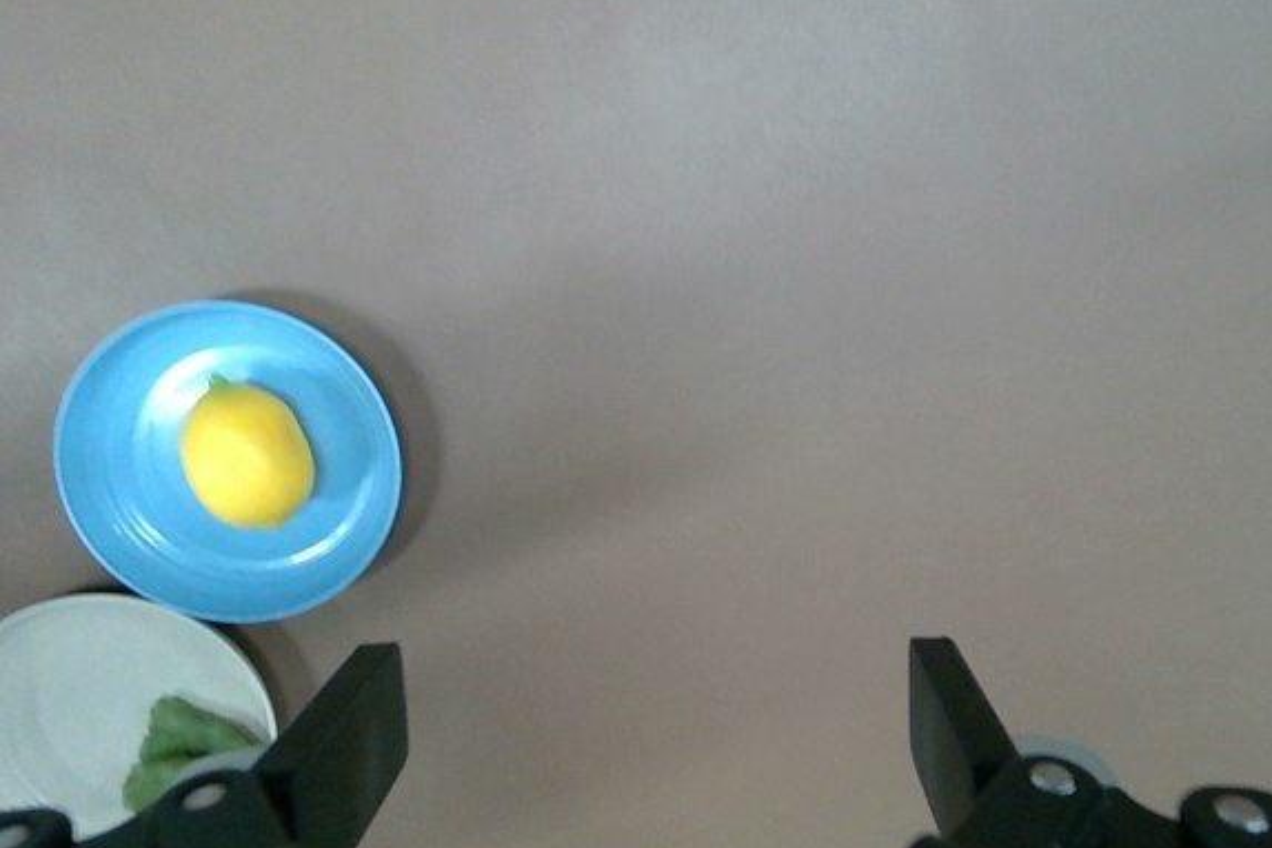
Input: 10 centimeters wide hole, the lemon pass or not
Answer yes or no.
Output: yes
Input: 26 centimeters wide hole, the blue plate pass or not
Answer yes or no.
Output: yes
